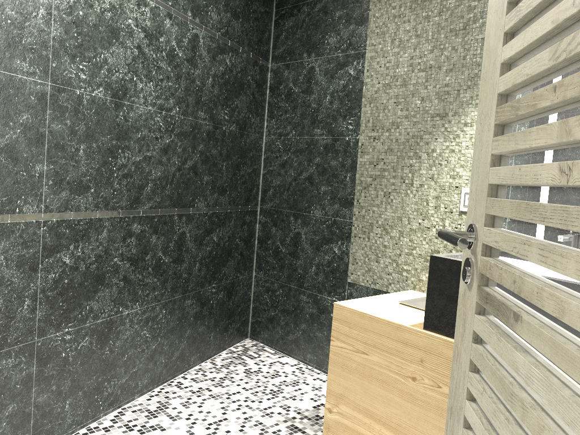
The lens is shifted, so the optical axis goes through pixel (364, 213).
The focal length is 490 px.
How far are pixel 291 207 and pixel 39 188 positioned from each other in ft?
5.93

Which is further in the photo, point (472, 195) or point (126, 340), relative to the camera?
point (126, 340)

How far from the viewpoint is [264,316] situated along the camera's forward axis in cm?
388

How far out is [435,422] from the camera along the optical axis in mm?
2038

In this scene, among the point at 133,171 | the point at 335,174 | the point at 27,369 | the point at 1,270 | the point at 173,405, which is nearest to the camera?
the point at 1,270

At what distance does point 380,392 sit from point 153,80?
6.54 ft

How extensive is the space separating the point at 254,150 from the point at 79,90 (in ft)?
5.37

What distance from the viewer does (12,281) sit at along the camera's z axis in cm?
200

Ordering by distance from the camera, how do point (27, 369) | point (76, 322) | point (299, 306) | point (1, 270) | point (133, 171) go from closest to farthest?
point (1, 270), point (27, 369), point (76, 322), point (133, 171), point (299, 306)

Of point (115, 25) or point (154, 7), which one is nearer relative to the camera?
point (115, 25)

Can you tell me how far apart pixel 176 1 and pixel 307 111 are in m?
1.13

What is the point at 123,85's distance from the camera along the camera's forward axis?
2462mm

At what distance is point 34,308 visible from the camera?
2.11 m

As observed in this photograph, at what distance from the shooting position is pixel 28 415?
7.01 ft

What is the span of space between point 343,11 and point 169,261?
6.52 feet

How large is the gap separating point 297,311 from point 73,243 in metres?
1.69

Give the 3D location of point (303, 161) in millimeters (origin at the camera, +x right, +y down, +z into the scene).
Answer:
(-439, -379, 3602)

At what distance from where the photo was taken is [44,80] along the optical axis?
205 cm

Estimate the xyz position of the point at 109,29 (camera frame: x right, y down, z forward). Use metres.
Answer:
(-1.20, -0.87, 2.34)

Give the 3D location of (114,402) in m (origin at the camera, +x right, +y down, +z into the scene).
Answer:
(-1.33, 1.00, 2.63)

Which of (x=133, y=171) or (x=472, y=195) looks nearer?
(x=472, y=195)

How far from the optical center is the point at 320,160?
3.48 m

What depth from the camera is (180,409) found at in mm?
2730
